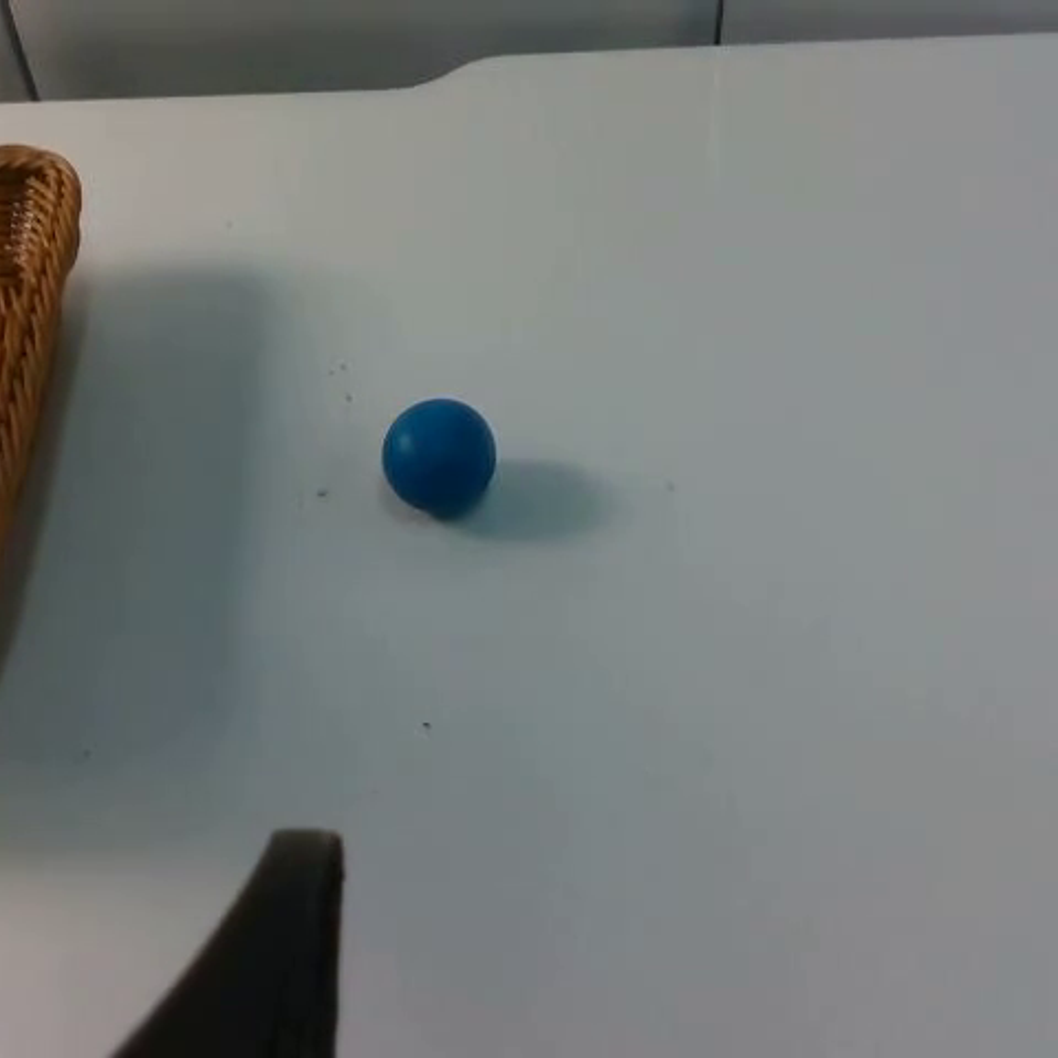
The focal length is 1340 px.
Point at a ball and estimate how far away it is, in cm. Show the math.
Pixel: (439, 455)
Edges: (413, 508), (465, 403)
Size in the image = √((465 − 413)² + (508 − 403)²) = 117 px
Physical size ≈ 4.5 cm
Distance = focal length × physical size / size in the image = 1340 × 4.5 / 117 = 51.5 cm
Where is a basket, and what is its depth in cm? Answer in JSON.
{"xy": [23, 201], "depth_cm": 62.1}
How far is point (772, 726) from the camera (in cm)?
45.8
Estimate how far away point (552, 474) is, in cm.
54.5
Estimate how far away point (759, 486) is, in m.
0.531
